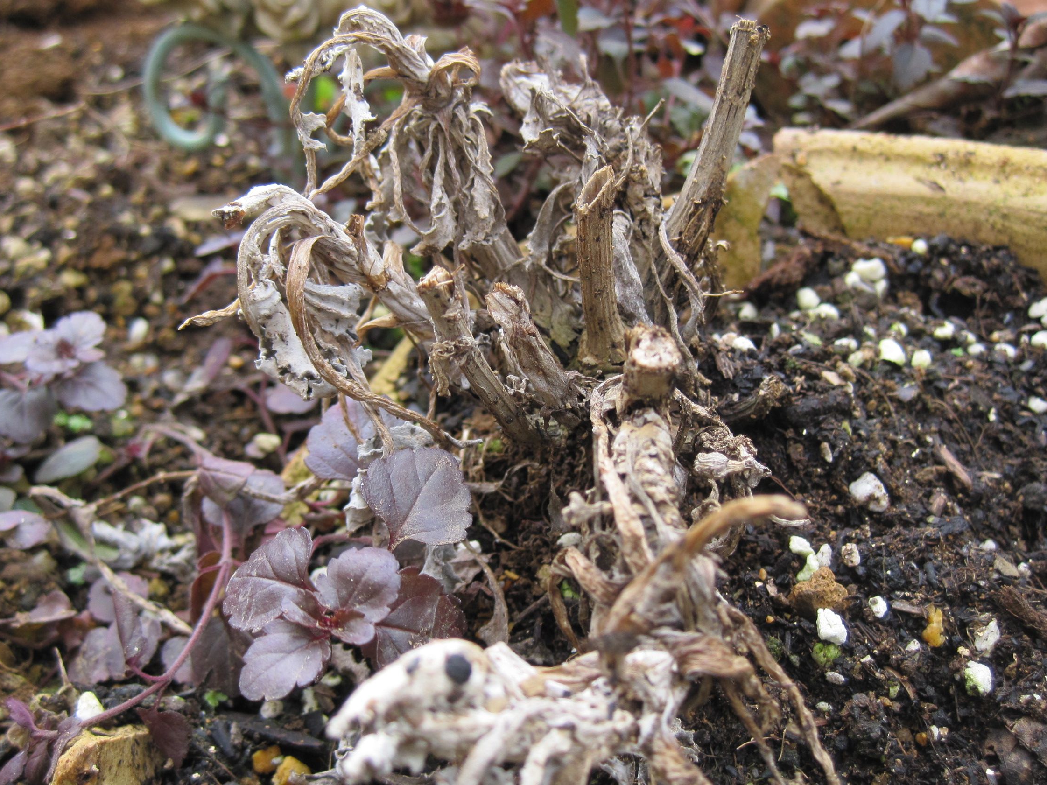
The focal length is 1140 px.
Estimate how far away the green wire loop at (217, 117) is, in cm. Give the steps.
Opposite edges: (142, 71), (289, 117)
True size ≈ 5.2 cm
Apparent size = √((289 − 142)² + (117 − 71)²) = 154 px
Depth = focal length × true size ÷ apparent size = 1140 × 5.2 ÷ 154 = 38.5 cm
